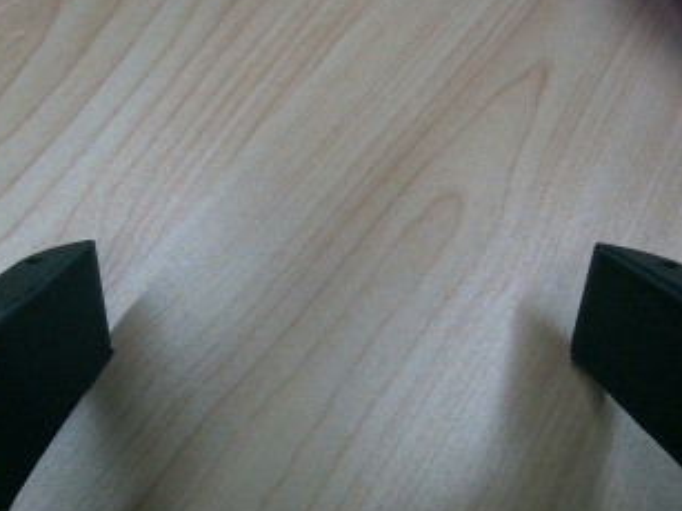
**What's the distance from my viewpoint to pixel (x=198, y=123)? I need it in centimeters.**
11.5 centimeters

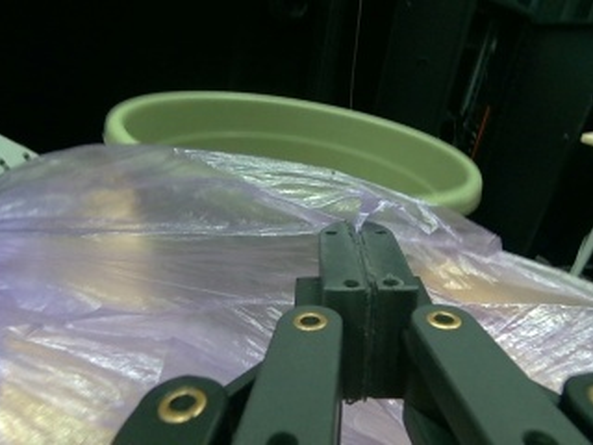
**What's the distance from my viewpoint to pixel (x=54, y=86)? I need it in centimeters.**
127.5 centimeters

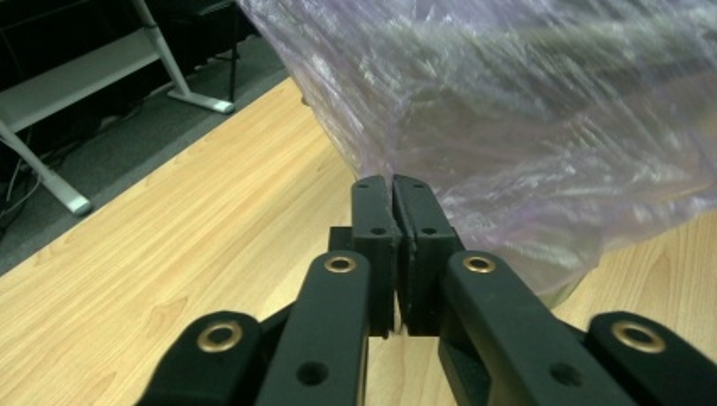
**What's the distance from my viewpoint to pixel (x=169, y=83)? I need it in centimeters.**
205.4 centimeters

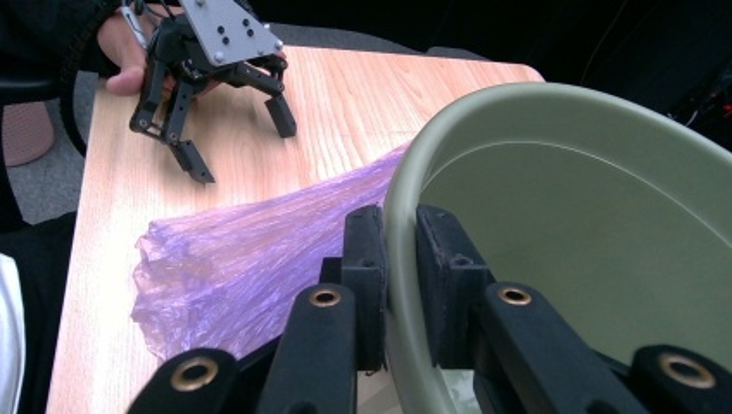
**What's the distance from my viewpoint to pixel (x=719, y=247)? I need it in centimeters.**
18.0 centimeters

